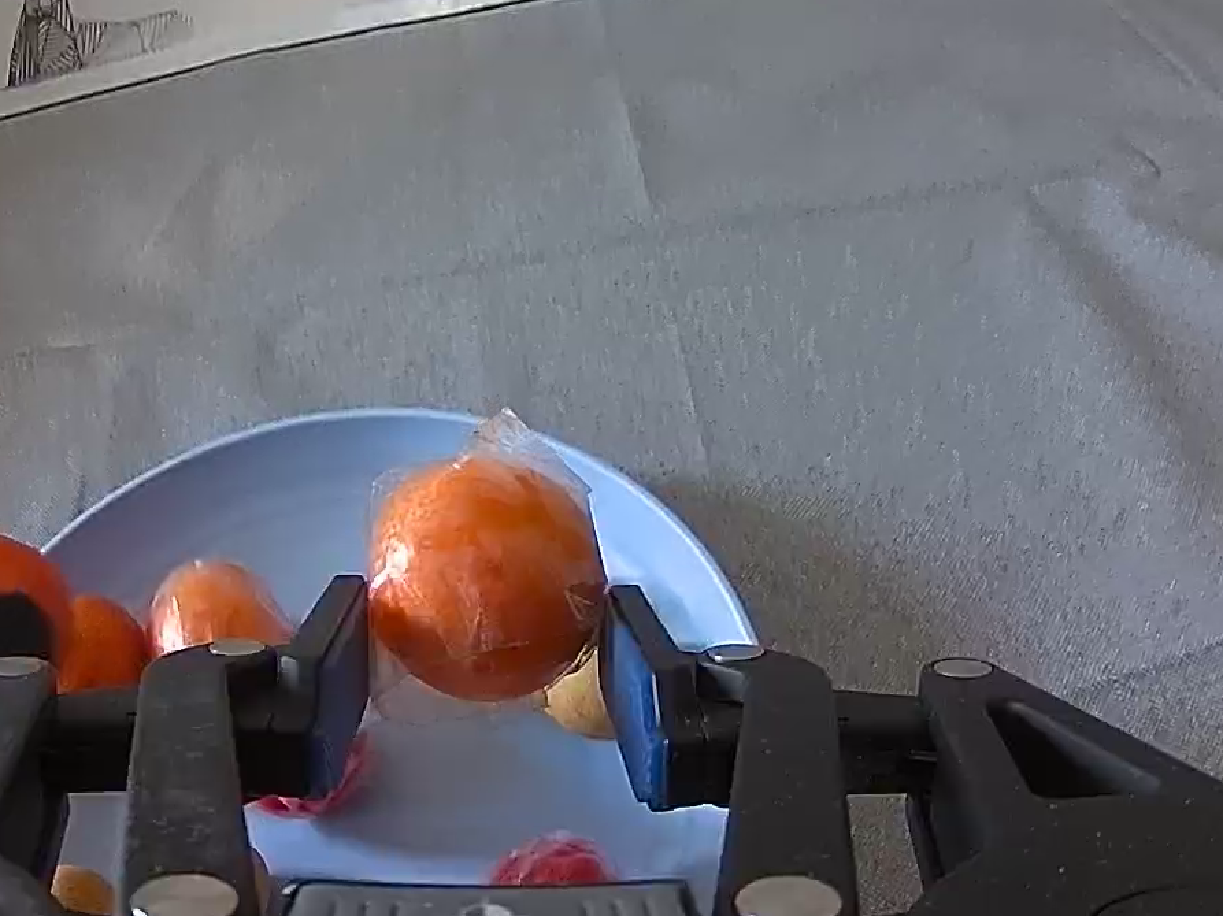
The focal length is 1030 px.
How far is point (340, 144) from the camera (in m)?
0.432
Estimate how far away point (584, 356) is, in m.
0.316
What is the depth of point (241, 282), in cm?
37.4
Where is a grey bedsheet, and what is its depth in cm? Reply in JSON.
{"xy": [911, 269], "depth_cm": 31.5}
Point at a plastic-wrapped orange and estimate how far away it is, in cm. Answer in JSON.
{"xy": [486, 583], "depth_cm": 12.6}
